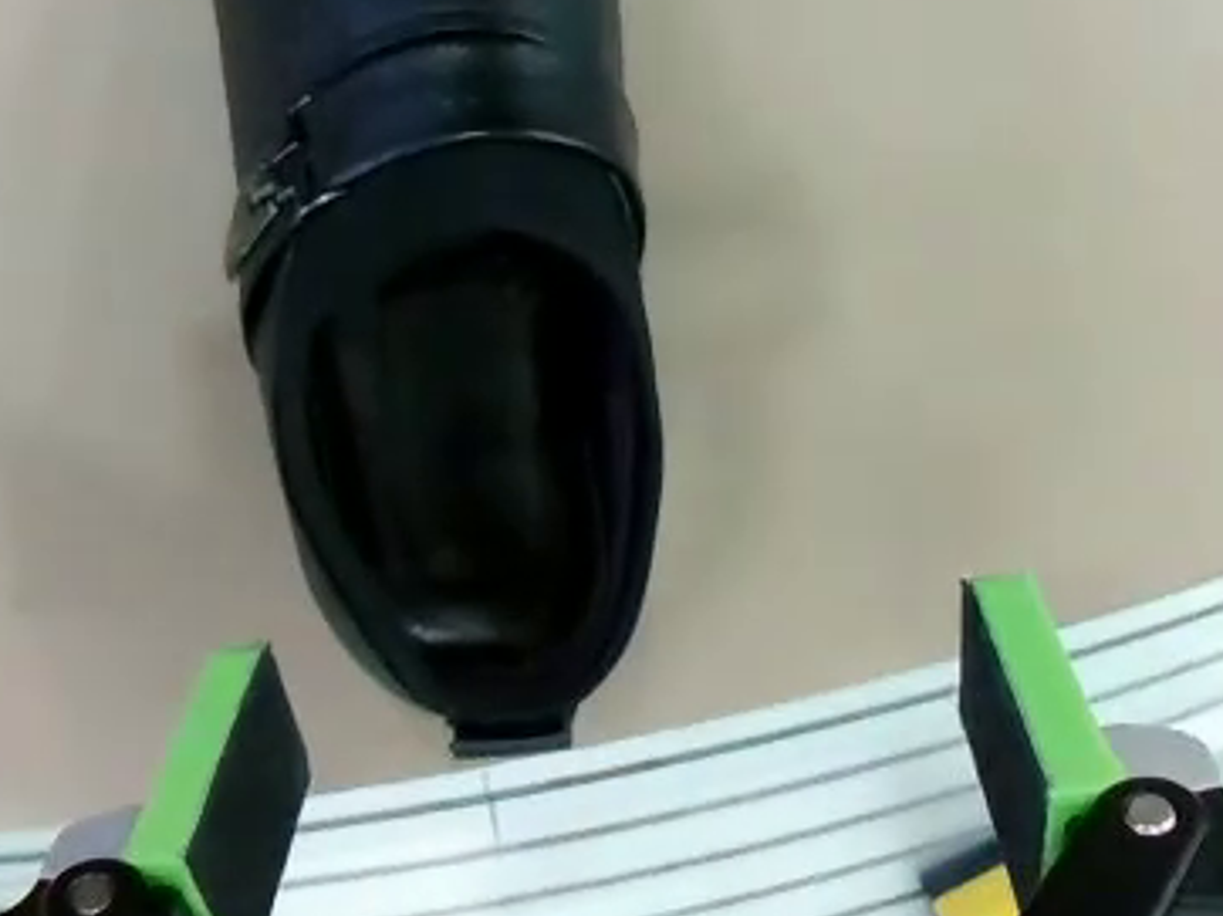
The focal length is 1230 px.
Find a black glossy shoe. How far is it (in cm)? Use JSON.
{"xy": [437, 234], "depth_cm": 20.7}
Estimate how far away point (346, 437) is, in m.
0.223
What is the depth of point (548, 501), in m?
0.231
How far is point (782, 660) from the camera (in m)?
0.344
